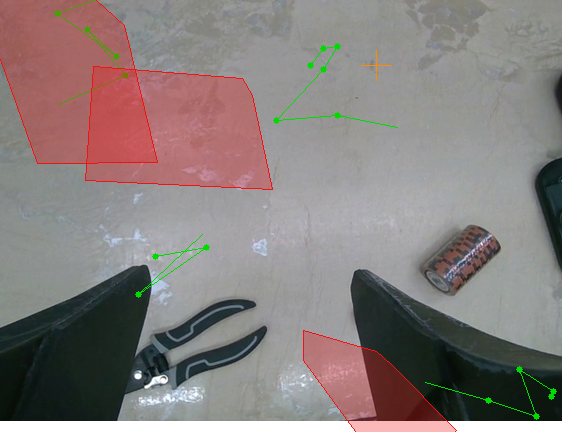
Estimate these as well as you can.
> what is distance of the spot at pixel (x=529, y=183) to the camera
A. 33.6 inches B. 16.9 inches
B
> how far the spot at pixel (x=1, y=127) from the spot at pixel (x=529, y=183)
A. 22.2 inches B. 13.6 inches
A
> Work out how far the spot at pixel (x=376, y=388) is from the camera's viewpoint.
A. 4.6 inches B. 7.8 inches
A
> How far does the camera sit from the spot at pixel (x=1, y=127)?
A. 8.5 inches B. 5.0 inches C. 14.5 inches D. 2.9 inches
C
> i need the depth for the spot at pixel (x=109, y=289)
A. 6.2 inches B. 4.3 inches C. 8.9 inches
B
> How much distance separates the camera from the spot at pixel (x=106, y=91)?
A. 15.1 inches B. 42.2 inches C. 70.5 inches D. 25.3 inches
A
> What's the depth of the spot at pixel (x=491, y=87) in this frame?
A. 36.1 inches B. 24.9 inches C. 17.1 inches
C
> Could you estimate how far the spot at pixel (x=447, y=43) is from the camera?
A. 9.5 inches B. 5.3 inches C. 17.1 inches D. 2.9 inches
C
